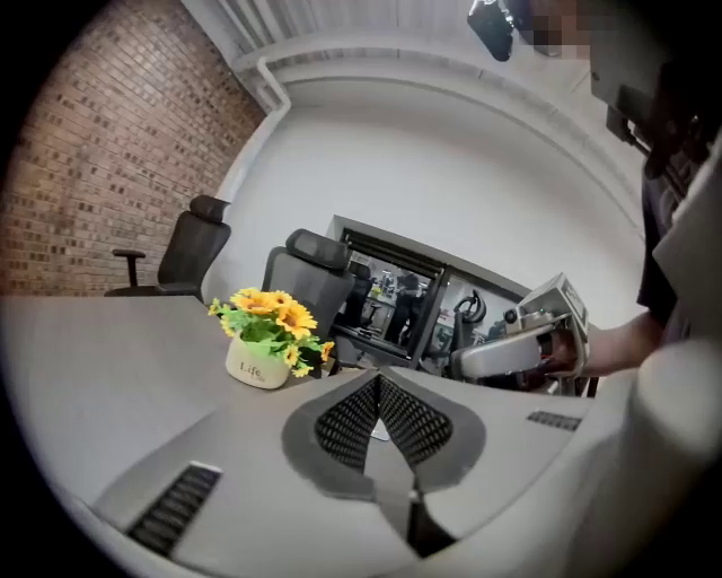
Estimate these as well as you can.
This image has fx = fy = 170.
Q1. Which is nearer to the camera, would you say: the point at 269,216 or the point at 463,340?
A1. The point at 463,340, I think.

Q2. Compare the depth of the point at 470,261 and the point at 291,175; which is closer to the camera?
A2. The point at 470,261 is the nearer one.

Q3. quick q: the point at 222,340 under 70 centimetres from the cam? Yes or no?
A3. yes

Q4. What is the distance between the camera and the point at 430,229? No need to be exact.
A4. The camera is 112 centimetres from the point at 430,229.

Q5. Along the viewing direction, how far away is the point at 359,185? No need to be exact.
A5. 118 centimetres or so.

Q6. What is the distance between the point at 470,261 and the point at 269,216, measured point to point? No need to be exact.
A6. That's roughly 162 centimetres.

